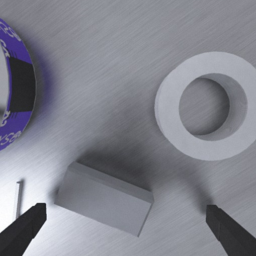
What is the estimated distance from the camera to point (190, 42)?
0.117m

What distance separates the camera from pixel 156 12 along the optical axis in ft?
0.381

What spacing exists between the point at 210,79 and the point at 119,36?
0.055 meters

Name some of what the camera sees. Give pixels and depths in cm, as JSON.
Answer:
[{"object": "block", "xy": [104, 198], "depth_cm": 11.4}]

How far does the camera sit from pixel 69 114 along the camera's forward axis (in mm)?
123

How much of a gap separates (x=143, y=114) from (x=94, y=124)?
0.093 feet

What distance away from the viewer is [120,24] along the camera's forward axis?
0.117 m

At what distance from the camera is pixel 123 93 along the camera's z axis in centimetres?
12.1

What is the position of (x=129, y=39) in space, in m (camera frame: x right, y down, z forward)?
(0.001, -0.048, 0.118)

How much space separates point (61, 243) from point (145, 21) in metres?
0.140

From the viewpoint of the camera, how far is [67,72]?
121 mm

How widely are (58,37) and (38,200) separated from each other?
0.096 m

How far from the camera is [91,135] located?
0.124 meters

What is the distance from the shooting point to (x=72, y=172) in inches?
4.45

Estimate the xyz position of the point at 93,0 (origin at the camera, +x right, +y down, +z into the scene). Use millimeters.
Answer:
(-18, -69, 116)
